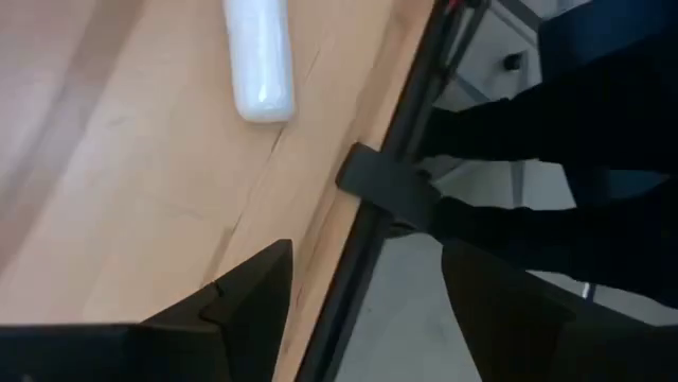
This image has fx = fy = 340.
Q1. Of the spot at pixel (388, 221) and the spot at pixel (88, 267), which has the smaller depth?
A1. The spot at pixel (88, 267).

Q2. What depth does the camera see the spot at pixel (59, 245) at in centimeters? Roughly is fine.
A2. 14 cm.

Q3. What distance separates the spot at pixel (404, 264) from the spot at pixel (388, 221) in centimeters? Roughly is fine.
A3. 68 cm.

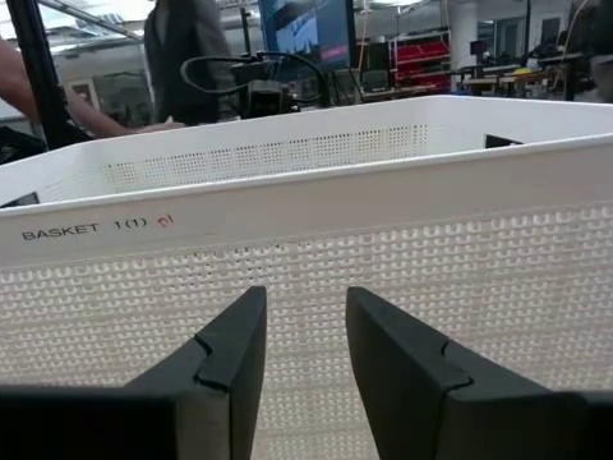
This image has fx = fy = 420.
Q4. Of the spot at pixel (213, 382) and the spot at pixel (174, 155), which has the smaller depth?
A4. The spot at pixel (213, 382).

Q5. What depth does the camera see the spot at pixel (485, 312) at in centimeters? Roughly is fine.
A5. 16 cm.

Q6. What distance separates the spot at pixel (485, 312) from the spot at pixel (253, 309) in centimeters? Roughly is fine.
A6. 10 cm.

